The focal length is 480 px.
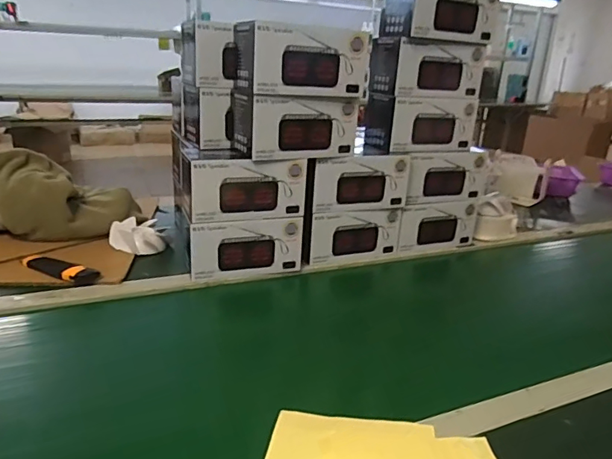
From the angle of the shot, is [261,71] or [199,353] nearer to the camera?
[261,71]

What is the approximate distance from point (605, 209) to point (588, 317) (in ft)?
1.573

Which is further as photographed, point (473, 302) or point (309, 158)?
point (473, 302)

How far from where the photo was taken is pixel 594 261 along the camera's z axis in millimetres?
1535

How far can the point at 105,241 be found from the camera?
92.1 cm

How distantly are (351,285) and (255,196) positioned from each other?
298 millimetres

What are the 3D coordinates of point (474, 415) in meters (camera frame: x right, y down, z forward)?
(0.186, 0.205, 0.530)

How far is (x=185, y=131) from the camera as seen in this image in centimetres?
90.6

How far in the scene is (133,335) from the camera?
2.693 ft

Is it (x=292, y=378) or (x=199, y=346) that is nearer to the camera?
(x=199, y=346)

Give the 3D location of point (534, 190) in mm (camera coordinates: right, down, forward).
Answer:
(722, -123, 1522)

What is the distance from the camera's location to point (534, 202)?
1455 millimetres

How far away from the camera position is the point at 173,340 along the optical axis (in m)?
0.844

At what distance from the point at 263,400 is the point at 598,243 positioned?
119.9 centimetres

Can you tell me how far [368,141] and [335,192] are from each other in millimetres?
167

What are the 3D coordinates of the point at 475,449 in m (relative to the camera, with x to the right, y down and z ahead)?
(0.171, 0.222, 0.487)

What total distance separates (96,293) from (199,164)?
26.8cm

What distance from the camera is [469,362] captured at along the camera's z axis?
1241 millimetres

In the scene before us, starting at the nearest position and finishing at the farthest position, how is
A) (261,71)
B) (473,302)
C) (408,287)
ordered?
(261,71), (408,287), (473,302)

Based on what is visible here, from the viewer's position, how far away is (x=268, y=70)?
73.8cm

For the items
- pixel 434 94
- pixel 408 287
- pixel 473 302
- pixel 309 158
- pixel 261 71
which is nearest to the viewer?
pixel 261 71

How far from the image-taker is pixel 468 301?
119.5 centimetres

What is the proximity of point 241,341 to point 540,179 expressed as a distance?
3.614 feet
